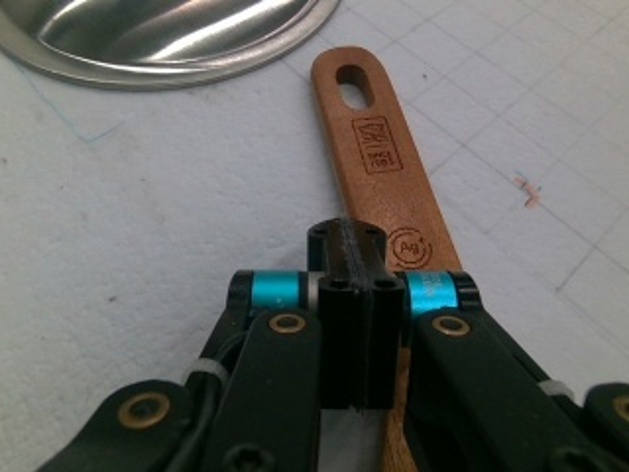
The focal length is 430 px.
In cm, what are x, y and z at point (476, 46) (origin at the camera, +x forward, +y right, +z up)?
(16.2, 6.1, 7.2)

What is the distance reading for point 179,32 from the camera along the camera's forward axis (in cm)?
14.9

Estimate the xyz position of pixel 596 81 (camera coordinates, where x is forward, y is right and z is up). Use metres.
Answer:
(0.158, 0.103, 0.056)

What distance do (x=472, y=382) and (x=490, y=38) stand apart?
15.3 centimetres

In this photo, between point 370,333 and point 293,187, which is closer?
point 370,333

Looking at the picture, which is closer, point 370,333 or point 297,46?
point 370,333

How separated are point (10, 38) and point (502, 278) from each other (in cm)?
17.9

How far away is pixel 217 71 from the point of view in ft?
0.474

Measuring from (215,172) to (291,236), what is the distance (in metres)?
0.032

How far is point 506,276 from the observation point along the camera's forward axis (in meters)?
0.119

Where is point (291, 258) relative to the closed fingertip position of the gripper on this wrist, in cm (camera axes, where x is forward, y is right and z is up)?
(0.3, -1.2, 0.1)

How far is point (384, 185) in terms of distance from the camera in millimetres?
122

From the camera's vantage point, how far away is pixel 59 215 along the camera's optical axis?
0.118 meters

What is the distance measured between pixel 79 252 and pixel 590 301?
0.139m

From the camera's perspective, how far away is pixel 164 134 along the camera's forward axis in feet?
0.439

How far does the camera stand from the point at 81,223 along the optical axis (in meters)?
0.118

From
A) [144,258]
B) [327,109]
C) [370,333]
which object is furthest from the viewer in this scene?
[327,109]

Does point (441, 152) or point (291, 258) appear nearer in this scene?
point (291, 258)

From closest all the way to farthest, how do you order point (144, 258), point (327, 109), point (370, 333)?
point (370, 333)
point (144, 258)
point (327, 109)

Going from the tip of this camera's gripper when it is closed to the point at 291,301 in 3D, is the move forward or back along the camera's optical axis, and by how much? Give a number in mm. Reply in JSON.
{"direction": "back", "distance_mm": 38}

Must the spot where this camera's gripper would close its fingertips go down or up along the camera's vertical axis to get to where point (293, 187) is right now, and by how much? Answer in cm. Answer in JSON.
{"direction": "up", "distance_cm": 2.2}

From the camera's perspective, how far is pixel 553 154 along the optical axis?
5.51 inches

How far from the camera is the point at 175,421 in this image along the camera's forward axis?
4.9cm

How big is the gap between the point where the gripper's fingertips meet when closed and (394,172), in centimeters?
3.3

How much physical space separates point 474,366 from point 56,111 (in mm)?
144

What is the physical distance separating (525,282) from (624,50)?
0.377ft

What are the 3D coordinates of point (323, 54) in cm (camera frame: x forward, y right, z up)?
(14.8, 0.3, 6.3)
